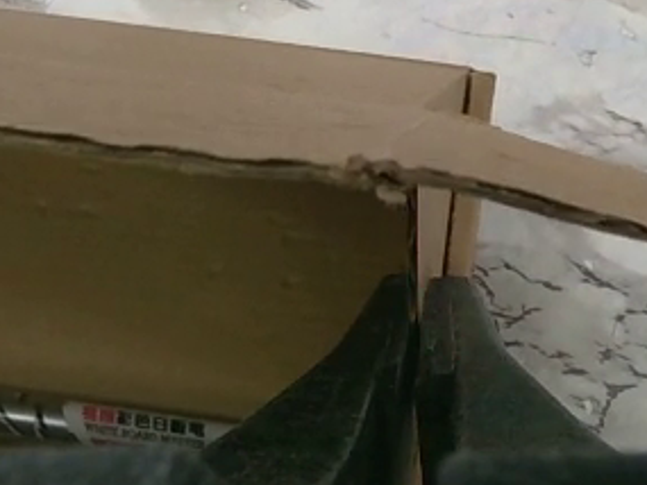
[INFO] the spot at (643,257) distance to camera: 218 mm
[INFO] camera-to-spot at (96,279) distance: 225 mm
[INFO] depth reading for the spot at (348,470): 73 mm
[INFO] sensor-to-spot at (248,259) distance: 221 mm
[INFO] spatial distance the spot at (318,293) to the spot at (96,279): 53 mm
[INFO] the spot at (39,465) distance from viewpoint: 37 mm
[INFO] farther from lens, the spot at (318,293) or the spot at (289,463): the spot at (318,293)
[INFO] estimated 3D distance, the spot at (39,465) to the spot at (248,259): 184 mm
